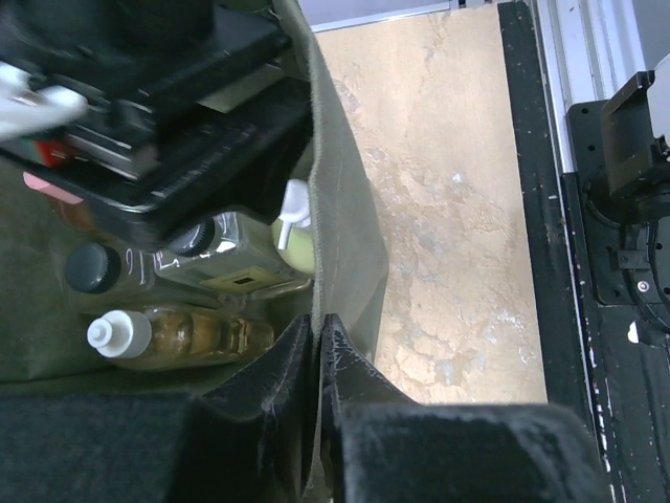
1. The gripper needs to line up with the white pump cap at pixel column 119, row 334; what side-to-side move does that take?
0.132 m left
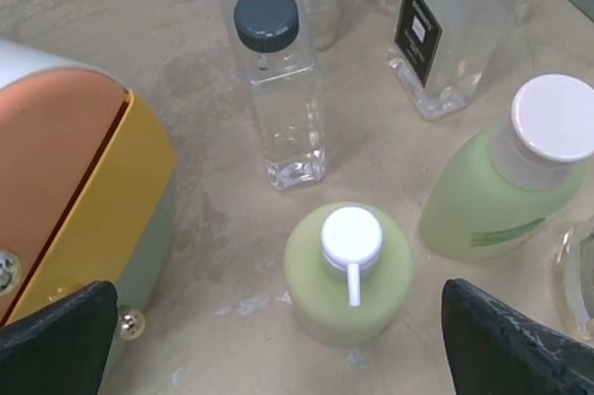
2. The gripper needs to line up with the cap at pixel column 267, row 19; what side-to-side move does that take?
0.012 m left
